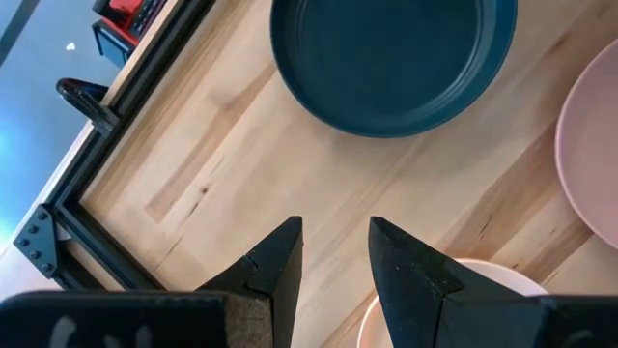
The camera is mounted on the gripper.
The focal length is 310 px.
Tell me how to nudge the arm so it's aiming right at the pink plate at (586, 131). (Unit: m)

Roughly 0.223 m to the right and 0.001 m up.

How far forward of the tool tip is the pink plate at (586, 131), along the tool axis (m)?

0.164 m or so.

